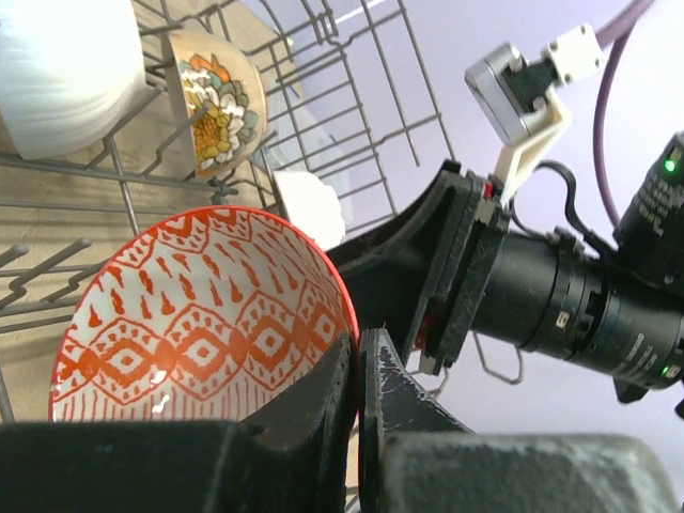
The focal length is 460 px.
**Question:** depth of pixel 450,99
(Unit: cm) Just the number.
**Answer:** 70.8

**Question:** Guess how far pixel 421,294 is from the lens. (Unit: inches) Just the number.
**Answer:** 7.3

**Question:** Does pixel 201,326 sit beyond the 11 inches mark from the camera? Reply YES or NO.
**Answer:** NO

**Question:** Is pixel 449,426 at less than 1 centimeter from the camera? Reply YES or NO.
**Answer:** NO

